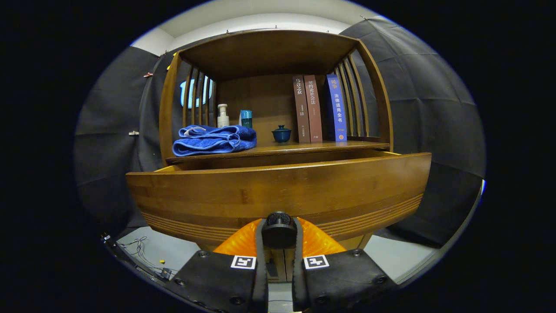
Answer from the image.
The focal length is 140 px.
Prompt: How far back from the lens is the small blue lidded cup seen at (281, 134)? Tell me briefly.
Response: About 0.490 meters.

Prompt: Please verify whether the lens is less than 0.21 meters from the spot at pixel (252, 241). Reply YES or NO.
Response: YES.

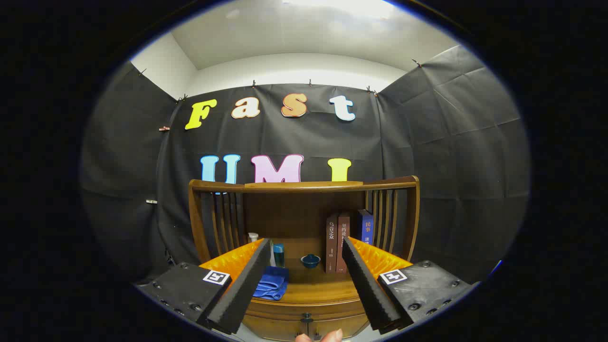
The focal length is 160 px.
Prompt: How far back from the lens is the tabletop seen at (318, 287)? Tell me briefly.
Response: About 0.382 meters.

Prompt: Please verify whether the lens is less than 0.39 meters from the spot at pixel (259, 194). Reply YES or NO.
Response: NO.

